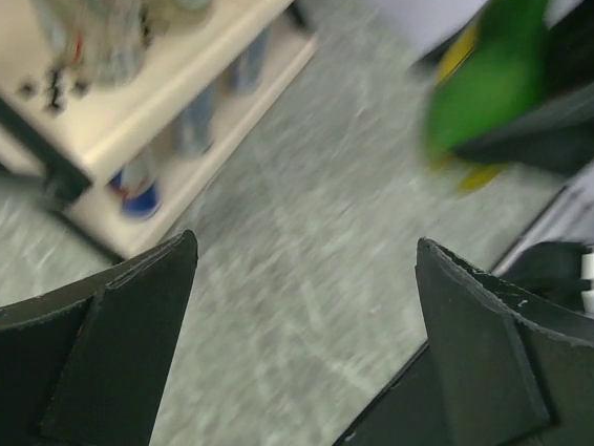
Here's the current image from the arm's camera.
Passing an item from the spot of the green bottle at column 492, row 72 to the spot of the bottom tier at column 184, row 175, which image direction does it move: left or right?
Left.

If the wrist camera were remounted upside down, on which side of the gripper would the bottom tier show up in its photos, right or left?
Right.

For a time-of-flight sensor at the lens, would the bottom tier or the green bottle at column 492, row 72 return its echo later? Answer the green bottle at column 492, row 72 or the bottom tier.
The bottom tier.

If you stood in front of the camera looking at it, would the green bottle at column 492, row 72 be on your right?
No.

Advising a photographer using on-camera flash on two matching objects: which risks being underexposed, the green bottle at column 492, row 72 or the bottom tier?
The bottom tier.

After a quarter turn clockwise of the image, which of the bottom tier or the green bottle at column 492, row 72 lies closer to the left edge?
The bottom tier.

